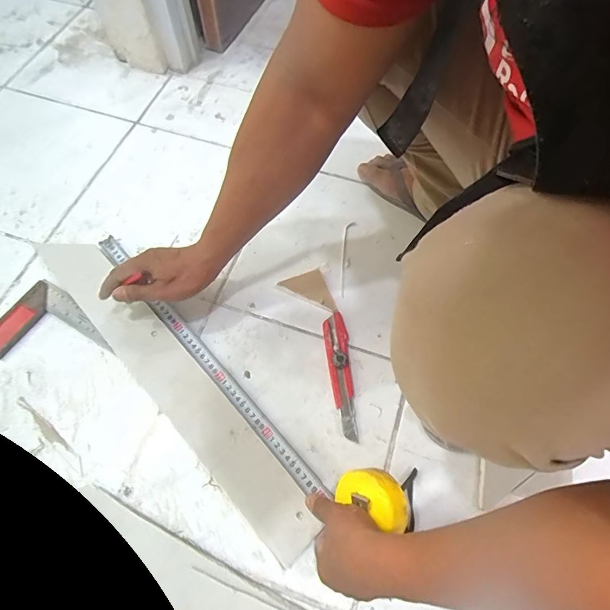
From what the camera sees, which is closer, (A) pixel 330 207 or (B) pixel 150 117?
(A) pixel 330 207

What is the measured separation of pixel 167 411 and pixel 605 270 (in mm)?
469

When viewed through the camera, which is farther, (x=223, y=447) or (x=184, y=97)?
(x=184, y=97)

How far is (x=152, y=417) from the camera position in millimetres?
504

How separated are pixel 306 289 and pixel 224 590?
37.1cm

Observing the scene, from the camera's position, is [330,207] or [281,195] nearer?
[281,195]

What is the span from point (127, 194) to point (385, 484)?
1.944 feet

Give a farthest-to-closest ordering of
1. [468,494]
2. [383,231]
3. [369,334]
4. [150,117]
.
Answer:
[150,117], [383,231], [369,334], [468,494]

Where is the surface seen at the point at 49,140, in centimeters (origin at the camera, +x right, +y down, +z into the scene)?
(-44.4, -28.5, 66.8)

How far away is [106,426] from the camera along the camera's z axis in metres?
0.496

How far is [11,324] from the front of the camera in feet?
1.763

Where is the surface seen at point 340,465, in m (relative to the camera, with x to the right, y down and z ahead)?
(0.044, 0.198, 0.475)

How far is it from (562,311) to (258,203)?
0.316 metres

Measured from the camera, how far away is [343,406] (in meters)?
0.500

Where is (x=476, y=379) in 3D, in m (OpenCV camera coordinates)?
(0.079, 0.034, 0.178)

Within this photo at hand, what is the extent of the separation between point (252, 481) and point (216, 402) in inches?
4.18

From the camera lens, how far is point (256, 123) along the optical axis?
0.364 metres

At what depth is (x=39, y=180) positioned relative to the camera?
0.634 metres

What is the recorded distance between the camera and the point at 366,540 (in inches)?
13.40

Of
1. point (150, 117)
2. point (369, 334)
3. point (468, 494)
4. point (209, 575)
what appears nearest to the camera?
point (209, 575)

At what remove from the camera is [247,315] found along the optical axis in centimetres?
56.2

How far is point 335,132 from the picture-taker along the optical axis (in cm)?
38.2

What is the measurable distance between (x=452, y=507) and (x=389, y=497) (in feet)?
0.419
